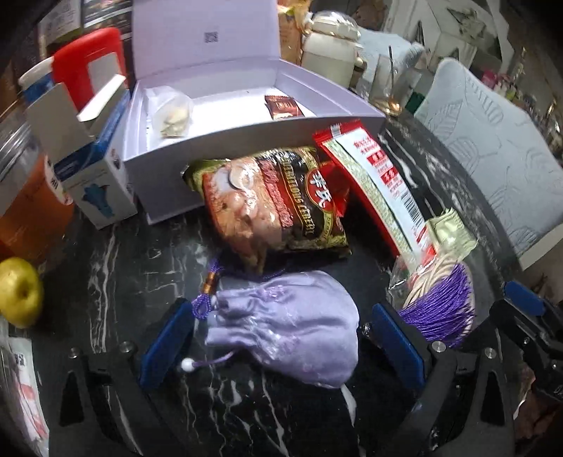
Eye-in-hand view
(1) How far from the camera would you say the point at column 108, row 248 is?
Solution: About 12.3 centimetres.
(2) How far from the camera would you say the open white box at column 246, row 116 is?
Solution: About 22.7 centimetres.
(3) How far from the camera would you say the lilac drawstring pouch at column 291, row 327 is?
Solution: About 8.3 centimetres.
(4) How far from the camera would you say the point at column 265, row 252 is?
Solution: About 11.3 centimetres.
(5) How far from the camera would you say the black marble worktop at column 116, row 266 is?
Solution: About 11.7 centimetres.
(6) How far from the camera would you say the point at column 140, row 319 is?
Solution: About 10.3 centimetres.
